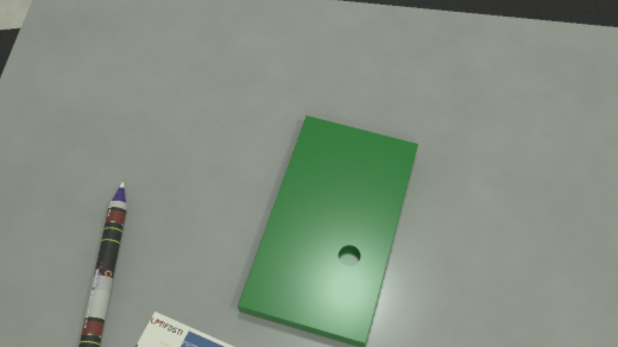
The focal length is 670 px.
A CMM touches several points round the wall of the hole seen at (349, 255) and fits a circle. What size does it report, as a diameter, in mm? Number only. 15
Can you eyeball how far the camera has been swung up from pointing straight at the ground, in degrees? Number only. 27
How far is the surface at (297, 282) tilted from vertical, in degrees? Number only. 90
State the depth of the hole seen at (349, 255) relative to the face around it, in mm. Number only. 10
